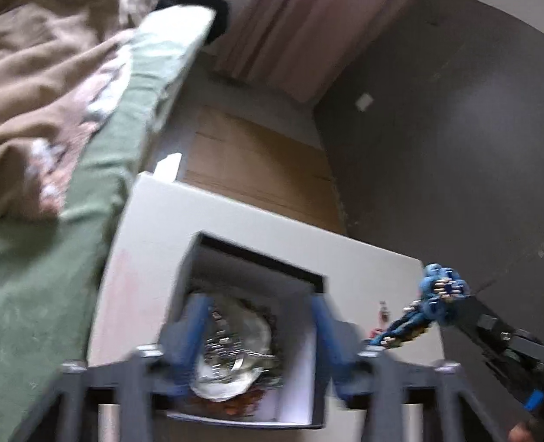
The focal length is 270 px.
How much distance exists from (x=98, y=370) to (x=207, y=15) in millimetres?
1022

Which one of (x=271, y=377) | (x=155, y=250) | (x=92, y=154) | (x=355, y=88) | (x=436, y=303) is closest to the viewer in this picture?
(x=436, y=303)

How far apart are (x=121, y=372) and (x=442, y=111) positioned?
106.6 centimetres

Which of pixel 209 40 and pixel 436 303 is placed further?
pixel 209 40

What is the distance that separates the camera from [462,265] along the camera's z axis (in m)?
0.608

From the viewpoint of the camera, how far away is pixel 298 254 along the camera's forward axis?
0.920 feet

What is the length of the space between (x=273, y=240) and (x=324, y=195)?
0.946 metres

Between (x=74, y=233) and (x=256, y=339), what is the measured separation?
16.9cm

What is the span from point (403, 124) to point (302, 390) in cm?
105.9

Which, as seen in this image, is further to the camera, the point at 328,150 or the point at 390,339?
the point at 328,150

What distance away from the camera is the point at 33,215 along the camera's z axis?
0.149 meters

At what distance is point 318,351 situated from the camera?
167mm

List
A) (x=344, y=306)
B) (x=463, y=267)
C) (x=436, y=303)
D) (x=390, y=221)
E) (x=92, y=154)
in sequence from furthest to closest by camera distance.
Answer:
(x=390, y=221), (x=463, y=267), (x=344, y=306), (x=92, y=154), (x=436, y=303)

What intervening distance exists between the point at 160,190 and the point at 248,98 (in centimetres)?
129.6

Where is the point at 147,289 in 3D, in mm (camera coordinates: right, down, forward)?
(-94, 51, 180)

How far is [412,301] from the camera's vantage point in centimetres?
33.6

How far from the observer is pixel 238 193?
922mm

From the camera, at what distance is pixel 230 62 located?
1.273 m

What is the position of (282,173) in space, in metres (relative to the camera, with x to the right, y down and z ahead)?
(0.046, -0.199, 1.116)

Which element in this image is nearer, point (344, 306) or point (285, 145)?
point (344, 306)

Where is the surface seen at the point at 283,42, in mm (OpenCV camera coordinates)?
(76, -968, 1212)

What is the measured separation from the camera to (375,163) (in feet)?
3.418

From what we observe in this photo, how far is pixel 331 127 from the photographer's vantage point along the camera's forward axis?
4.580 ft
